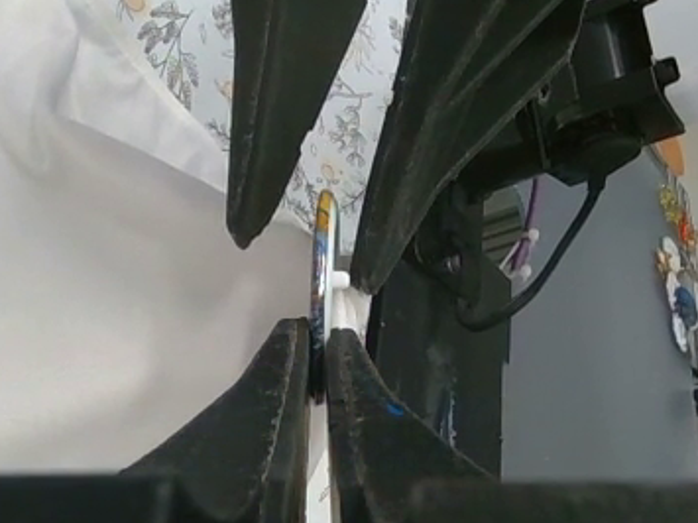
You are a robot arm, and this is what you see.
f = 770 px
### Would the spot at pixel (321, 30) be farther from the viewpoint than the spot at pixel (402, 384)?
No

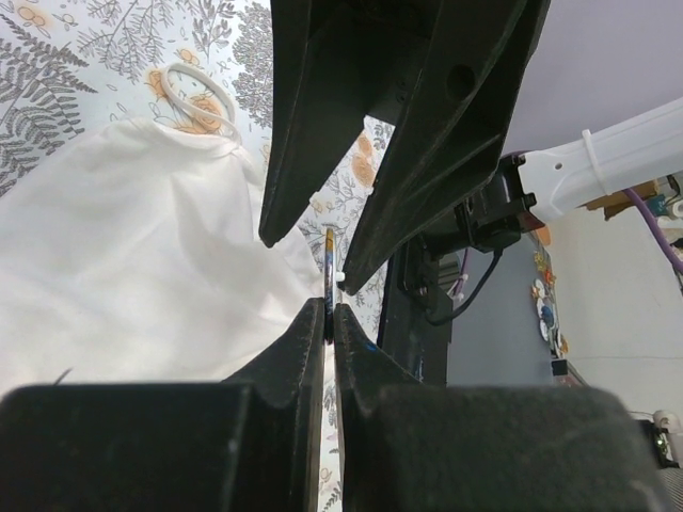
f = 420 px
### Would the spot at pixel (81, 168) be farther from the viewpoint than the spot at pixel (615, 373)?
No

